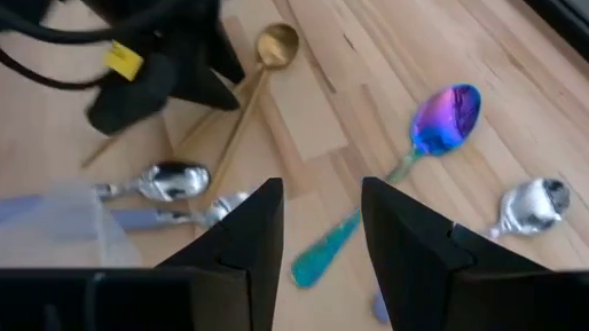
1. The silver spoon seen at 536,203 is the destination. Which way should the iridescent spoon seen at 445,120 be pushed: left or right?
right
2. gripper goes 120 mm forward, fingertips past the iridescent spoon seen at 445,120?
nope
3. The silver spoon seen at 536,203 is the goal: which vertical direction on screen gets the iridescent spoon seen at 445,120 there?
down
